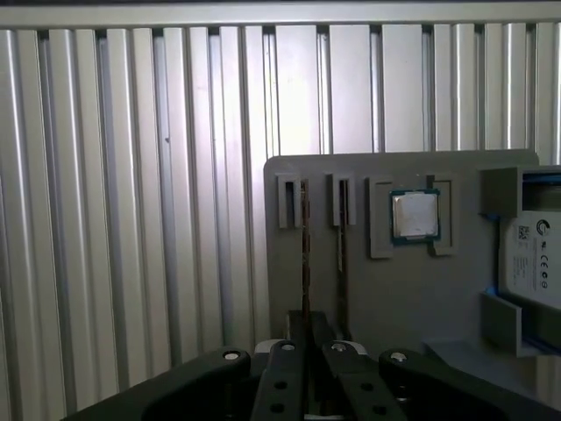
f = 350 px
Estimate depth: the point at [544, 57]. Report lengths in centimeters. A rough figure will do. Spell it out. Twenty-six centimetres
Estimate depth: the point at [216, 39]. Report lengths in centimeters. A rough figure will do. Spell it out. Twenty-five centimetres
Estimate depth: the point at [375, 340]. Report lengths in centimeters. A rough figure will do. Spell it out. Twenty-six centimetres
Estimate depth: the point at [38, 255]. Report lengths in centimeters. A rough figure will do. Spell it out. Twenty-five centimetres
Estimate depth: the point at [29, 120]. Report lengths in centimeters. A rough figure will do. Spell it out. Twenty-four centimetres
